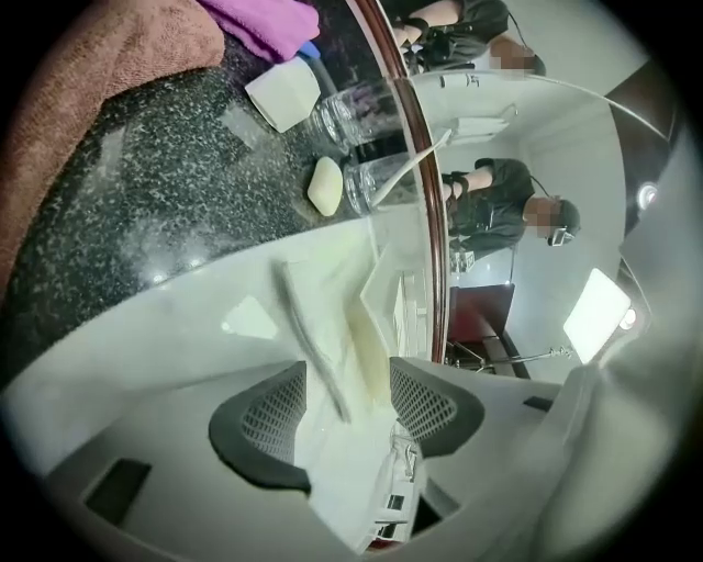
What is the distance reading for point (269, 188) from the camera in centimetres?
8.9

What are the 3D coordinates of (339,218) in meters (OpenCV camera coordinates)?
(-0.010, -0.067, 0.181)

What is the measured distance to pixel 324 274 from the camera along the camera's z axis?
14.2 centimetres

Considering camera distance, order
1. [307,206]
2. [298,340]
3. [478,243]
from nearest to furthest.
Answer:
[298,340] → [307,206] → [478,243]

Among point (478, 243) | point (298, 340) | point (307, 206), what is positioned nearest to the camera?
point (298, 340)

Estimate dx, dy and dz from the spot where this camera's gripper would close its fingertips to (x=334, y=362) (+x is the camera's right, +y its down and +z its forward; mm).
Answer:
(-21, 23, 29)

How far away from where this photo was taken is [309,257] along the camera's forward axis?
12.4cm

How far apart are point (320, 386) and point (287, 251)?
10.8cm

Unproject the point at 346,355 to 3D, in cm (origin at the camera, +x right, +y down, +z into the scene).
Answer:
(-0.2, 8.2, 16.6)

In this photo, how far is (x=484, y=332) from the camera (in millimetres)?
1574

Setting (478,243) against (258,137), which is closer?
(258,137)

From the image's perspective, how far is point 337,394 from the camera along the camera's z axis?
13.9 centimetres

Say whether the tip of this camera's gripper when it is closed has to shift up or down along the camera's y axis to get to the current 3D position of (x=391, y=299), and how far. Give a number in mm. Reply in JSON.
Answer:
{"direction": "up", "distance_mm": 30}

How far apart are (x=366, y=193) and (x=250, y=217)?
17.1 cm

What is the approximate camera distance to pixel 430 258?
0.921 feet

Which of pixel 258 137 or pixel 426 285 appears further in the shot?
pixel 426 285

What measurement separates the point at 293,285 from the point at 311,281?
2.0 cm

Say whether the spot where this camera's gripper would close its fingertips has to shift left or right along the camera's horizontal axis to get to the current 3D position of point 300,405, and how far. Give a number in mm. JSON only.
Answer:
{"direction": "left", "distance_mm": 40}

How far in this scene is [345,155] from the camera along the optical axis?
0.701 feet

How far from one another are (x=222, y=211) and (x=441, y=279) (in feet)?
1.09

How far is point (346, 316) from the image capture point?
0.17 metres

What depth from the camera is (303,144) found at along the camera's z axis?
0.12 metres

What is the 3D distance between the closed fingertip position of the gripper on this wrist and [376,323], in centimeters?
5.1

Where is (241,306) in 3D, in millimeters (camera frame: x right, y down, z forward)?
(-51, 14, 70)

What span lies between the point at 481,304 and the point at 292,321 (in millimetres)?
2009

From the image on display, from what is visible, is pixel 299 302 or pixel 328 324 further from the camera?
pixel 328 324
